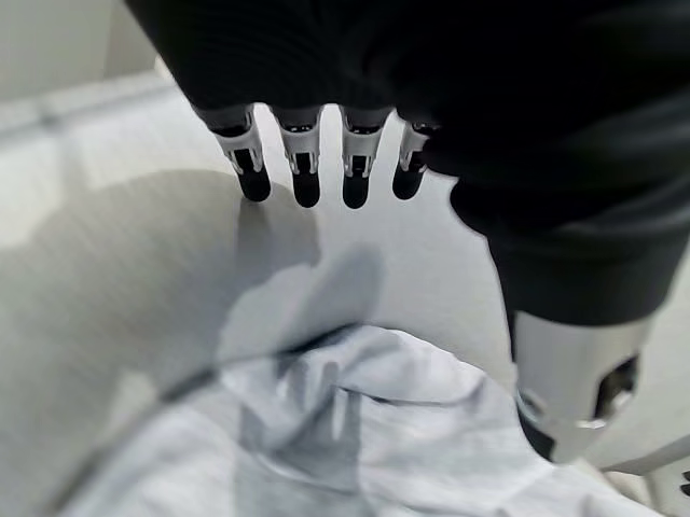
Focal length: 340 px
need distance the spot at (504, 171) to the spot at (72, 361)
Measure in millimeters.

157 millimeters.

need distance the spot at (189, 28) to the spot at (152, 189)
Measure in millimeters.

98 millimeters.

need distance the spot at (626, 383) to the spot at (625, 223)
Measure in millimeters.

39 millimeters.

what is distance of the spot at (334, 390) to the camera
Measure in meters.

0.274 meters.

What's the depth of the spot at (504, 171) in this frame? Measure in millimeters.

51 millimeters.

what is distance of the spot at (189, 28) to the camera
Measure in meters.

0.057 meters.

